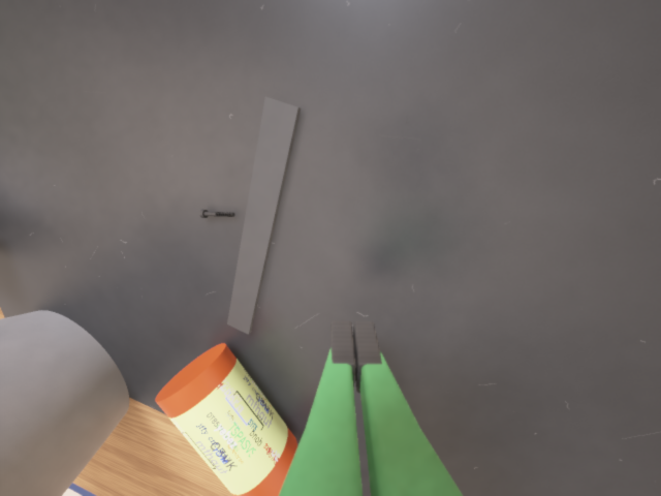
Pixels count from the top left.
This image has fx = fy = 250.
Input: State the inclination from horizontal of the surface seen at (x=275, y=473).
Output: approx. 62 degrees
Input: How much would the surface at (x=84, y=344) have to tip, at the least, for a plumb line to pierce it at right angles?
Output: approx. 75 degrees
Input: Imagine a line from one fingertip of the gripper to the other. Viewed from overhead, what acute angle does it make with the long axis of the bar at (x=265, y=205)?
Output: approx. 73 degrees
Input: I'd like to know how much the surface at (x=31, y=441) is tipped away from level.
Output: approx. 79 degrees
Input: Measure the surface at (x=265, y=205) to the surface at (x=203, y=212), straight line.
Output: approx. 2 inches
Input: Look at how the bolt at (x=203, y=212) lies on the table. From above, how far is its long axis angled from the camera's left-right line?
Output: approx. 2 degrees
